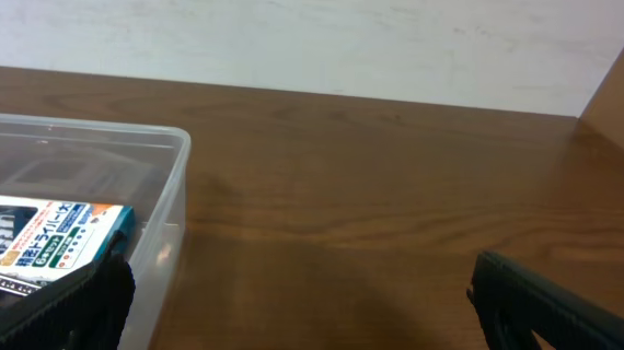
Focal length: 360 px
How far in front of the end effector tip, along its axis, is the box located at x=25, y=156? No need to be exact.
Around 8 in to go.
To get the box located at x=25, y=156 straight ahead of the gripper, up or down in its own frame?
Move the gripper down.
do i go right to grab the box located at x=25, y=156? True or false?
false
